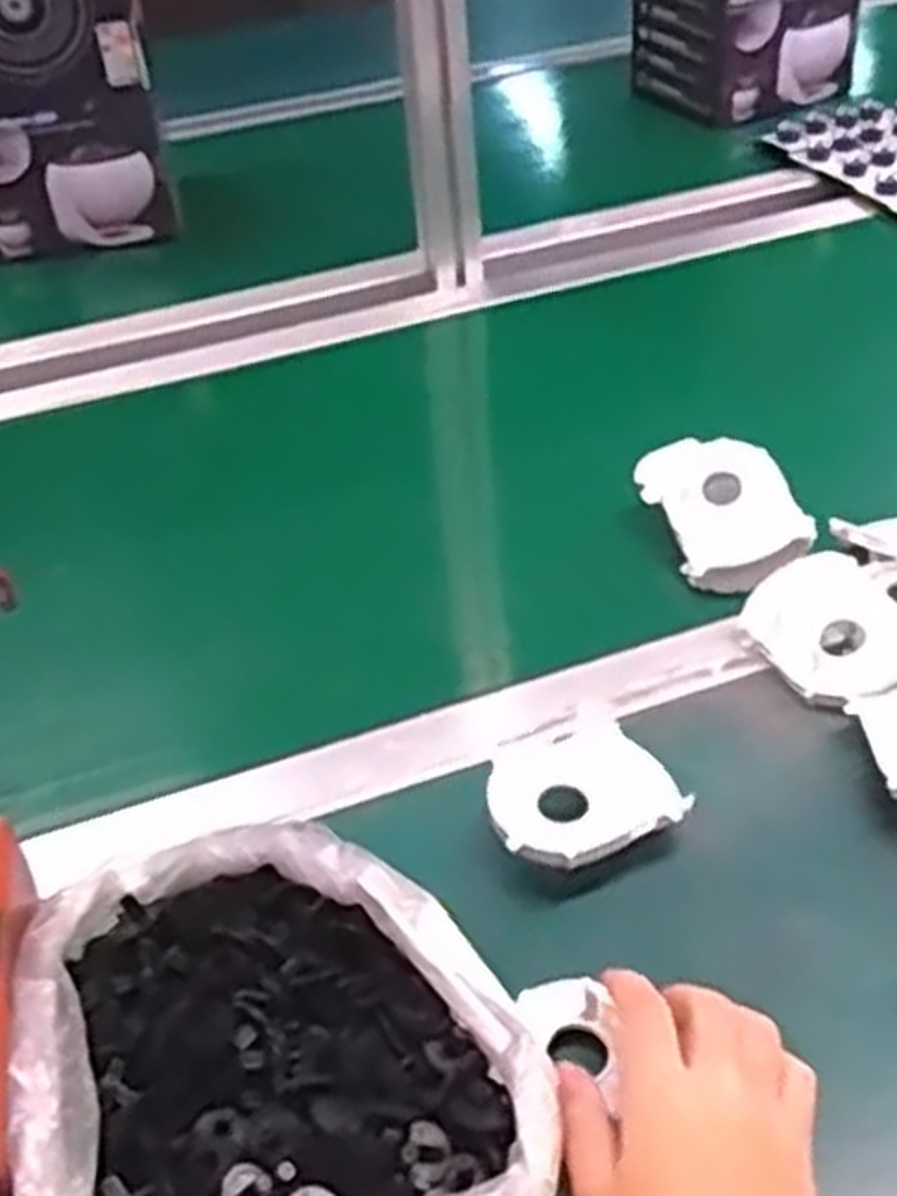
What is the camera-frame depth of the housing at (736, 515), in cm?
72.0
